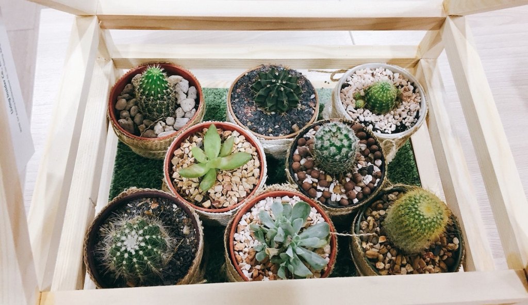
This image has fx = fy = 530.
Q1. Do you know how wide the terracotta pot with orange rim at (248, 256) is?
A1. 7.1 centimeters.

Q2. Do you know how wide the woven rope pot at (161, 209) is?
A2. 7.6 centimeters.

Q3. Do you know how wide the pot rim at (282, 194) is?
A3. 6.9 centimeters.

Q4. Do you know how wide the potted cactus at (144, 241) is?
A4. 7.4 centimeters.

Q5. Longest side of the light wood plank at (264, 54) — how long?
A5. 23.1 centimeters.

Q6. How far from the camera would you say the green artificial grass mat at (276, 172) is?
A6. 41.7 centimeters.

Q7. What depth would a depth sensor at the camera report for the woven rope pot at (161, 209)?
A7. 35.0 centimeters.

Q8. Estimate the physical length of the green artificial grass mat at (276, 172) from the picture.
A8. 24.0 centimeters.

